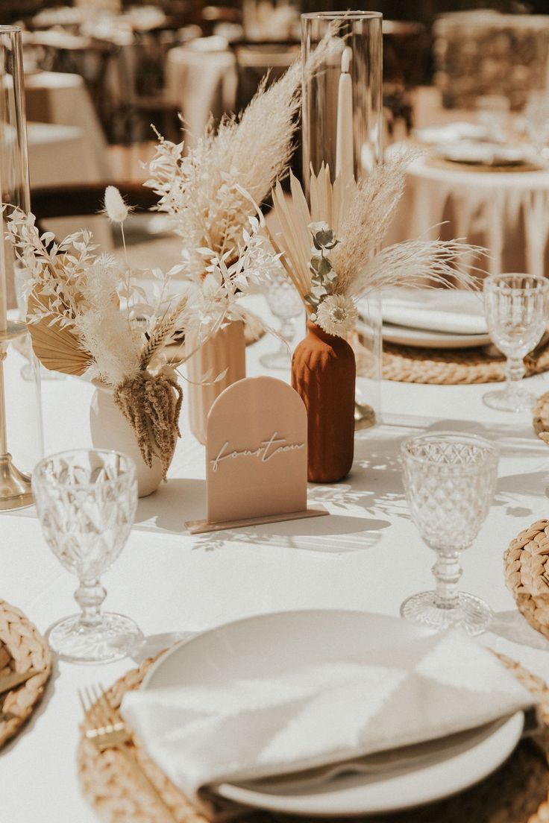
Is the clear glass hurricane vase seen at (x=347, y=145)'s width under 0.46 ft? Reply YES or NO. YES
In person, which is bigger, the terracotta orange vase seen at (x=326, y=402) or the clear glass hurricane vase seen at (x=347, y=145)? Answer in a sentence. If the terracotta orange vase seen at (x=326, y=402) and the clear glass hurricane vase seen at (x=347, y=145) were placed side by side, the bigger would be the clear glass hurricane vase.
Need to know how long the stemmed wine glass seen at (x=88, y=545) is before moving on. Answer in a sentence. The actual length of the stemmed wine glass seen at (x=88, y=545) is close to 0.5 ft.
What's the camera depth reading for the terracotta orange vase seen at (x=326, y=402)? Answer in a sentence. The distance from the camera to the terracotta orange vase seen at (x=326, y=402) is 5.0 ft.
